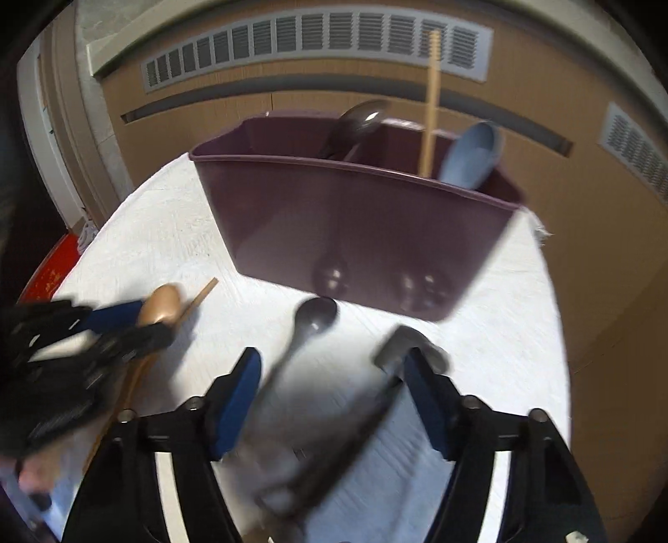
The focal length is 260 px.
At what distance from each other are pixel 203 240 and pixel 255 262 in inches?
3.45

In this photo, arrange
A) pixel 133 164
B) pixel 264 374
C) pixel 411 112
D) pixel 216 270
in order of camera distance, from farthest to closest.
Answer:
1. pixel 133 164
2. pixel 411 112
3. pixel 216 270
4. pixel 264 374

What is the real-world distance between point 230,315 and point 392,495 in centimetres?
16.0

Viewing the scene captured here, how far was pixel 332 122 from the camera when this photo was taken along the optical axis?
155 mm

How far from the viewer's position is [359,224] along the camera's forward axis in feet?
0.414

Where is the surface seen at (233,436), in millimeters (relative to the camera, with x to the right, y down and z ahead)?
(-34, 53, 73)

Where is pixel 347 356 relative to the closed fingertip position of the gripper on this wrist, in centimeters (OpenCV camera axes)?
(0.9, 1.0, 3.0)

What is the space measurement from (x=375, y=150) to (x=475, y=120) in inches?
8.31

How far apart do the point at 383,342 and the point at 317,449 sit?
80 millimetres

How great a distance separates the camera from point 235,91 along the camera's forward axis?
0.309m

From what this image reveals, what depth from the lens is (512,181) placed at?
106mm

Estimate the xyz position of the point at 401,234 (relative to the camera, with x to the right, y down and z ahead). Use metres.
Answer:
(0.034, -0.024, 0.123)

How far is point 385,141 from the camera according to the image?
15.5 centimetres

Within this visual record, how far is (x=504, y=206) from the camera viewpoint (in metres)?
0.091

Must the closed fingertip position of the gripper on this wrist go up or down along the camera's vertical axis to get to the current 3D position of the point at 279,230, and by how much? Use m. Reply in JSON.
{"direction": "up", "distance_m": 0.067}

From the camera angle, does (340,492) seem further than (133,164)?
No

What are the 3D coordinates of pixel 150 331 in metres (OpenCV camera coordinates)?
(-0.108, 0.029, 0.123)

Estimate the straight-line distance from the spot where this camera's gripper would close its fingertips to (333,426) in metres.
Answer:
0.045

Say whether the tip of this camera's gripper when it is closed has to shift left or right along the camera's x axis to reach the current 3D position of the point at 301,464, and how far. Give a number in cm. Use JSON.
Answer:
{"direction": "left", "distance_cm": 1.8}

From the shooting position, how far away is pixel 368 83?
26.0 centimetres

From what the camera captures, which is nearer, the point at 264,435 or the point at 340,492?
the point at 340,492

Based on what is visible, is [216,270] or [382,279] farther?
[216,270]

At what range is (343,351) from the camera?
162 mm

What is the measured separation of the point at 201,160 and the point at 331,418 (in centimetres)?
16.3

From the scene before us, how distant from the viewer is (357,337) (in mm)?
168

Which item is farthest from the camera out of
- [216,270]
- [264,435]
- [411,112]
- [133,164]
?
[133,164]

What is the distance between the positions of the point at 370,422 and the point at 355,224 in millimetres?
110
